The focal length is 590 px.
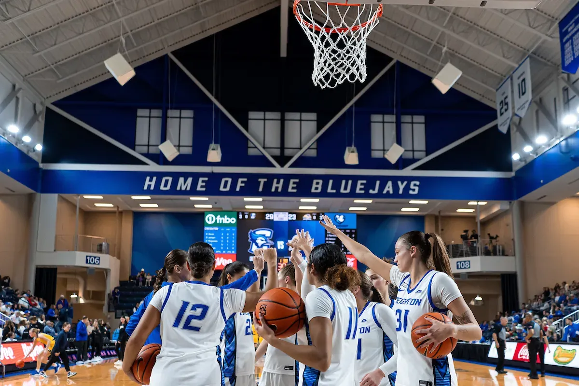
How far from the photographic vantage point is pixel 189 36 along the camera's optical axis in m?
26.2

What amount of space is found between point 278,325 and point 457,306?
3.47ft

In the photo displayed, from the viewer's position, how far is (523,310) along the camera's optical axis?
78.1 feet

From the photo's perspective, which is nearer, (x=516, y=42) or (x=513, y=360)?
(x=513, y=360)

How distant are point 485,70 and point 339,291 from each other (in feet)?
75.6

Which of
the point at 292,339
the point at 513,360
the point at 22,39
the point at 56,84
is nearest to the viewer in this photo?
the point at 292,339

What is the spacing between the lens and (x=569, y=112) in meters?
21.0

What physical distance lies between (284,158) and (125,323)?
10.3 meters

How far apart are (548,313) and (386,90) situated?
38.8ft

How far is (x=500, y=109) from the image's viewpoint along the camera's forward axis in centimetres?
2352

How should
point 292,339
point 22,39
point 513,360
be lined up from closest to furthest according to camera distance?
point 292,339 → point 513,360 → point 22,39

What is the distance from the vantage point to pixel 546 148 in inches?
883

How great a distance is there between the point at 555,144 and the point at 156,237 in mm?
18647

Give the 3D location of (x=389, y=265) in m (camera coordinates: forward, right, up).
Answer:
(4.37, 0.75, -0.54)

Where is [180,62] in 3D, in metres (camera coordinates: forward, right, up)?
(26.67, -4.95, 5.92)

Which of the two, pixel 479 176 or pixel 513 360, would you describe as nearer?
pixel 513 360

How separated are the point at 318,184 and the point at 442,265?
71.4 ft

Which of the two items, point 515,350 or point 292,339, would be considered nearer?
point 292,339

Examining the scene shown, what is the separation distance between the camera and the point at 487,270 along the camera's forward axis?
25000mm

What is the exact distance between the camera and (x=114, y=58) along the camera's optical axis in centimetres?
1962

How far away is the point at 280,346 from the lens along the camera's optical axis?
125 inches

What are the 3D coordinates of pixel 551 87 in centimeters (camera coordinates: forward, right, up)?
(2242, 1001, 405)

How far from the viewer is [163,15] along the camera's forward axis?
924 inches
